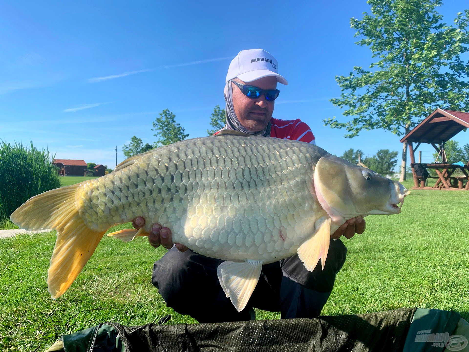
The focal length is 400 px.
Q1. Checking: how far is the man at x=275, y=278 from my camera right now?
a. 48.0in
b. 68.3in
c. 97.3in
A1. a.

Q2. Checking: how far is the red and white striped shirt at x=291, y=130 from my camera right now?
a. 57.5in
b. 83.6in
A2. a.

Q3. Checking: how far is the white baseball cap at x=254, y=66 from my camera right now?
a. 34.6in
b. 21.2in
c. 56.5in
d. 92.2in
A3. c.

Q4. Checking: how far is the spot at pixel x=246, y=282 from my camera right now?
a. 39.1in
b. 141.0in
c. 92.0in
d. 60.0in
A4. a.

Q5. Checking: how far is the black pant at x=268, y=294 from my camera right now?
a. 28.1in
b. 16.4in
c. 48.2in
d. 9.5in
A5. c.

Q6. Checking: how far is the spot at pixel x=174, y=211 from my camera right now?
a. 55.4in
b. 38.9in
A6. b.

